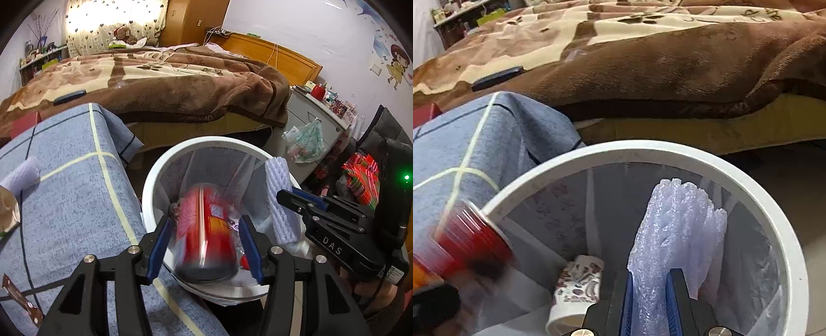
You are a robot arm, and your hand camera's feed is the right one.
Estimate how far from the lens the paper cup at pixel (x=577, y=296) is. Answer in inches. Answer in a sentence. From the viewpoint of this photo, the paper cup at pixel (x=577, y=296) is 9.3 in away.
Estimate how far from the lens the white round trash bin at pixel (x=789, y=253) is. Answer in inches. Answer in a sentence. From the viewpoint of this photo, the white round trash bin at pixel (x=789, y=253) is 5.4 in away.
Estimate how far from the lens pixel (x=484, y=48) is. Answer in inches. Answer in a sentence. From the viewpoint of this photo, pixel (x=484, y=48) is 36.7 in away.
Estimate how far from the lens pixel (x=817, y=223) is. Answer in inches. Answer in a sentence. From the viewpoint of this photo, pixel (x=817, y=223) is 26.5 in away.
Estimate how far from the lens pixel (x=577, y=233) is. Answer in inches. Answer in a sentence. From the viewpoint of this photo, pixel (x=577, y=233) is 11.1 in away.
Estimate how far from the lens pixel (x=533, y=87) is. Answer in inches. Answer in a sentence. From the viewpoint of this photo, pixel (x=533, y=87) is 22.0 in away.
